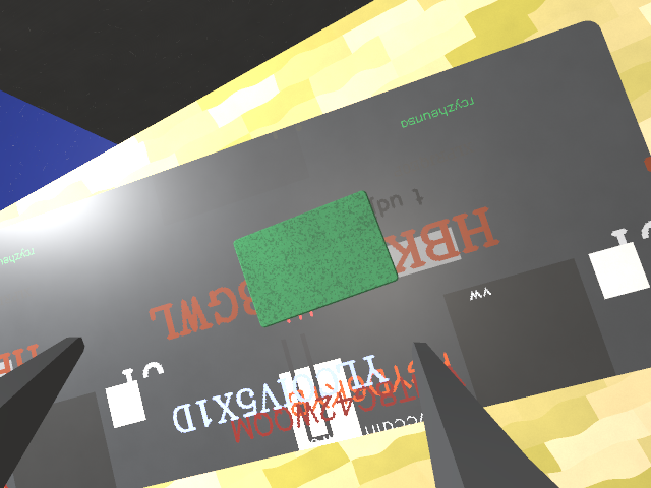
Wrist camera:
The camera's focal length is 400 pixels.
Input: From where this photo was taken, how far away is the sponge located at <315, 259> in inches? Roughly is fine.
Output: 11
Input: How far is the sponge located at <315, 259> located from point <237, 117> in inches? Roughly is fine.
Output: 5
Input: Please tell me the depth of point <237, 117> as seen from the camera. (in inches) Roughly is fine.
Output: 13
Input: Check the photo: how much farther is point <66, 148> than point <645, 187> in inches? Roughly is fine.
Output: 41
Input: Checking: how far is point <167, 16> from my camera right now in inches? Roughly is fine.
Output: 27
Input: depth of point <480, 123>
(in inches) Roughly is fine.
Output: 12
Input: Please report the distance between the lens and point <454, 5>. (in inches) Roughly is fine.
Output: 12
